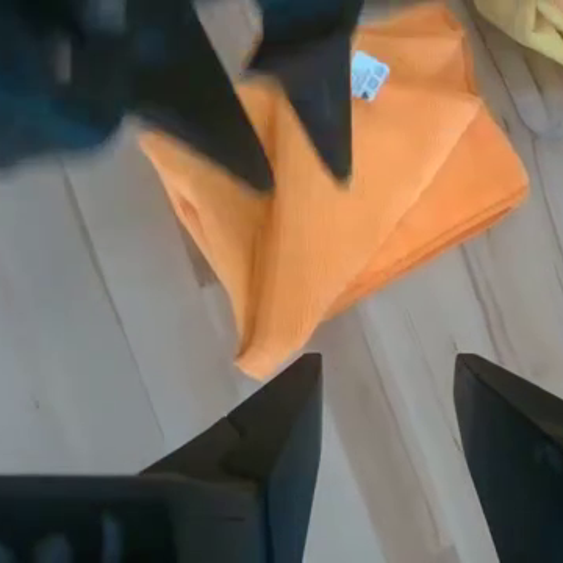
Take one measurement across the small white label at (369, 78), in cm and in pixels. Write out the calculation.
Actual span: about 2.3 cm
Endpoints: (368, 101), (371, 57)
Span in the image = sqrt((371 - 368)^2 + (101 - 57)^2) = 44 px
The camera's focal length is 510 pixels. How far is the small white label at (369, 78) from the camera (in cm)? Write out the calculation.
Depth = focal length * actual span / span in the image = 510 * 2.3 / 44 = 26.7 cm
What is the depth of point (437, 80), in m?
0.288
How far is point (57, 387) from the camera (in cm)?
25.4
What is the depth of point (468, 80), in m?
0.300
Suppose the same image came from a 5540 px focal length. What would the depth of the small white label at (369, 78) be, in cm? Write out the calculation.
Depth = focal length * actual span / span in the image = 5540 * 2.3 / 44 = 289.6 cm
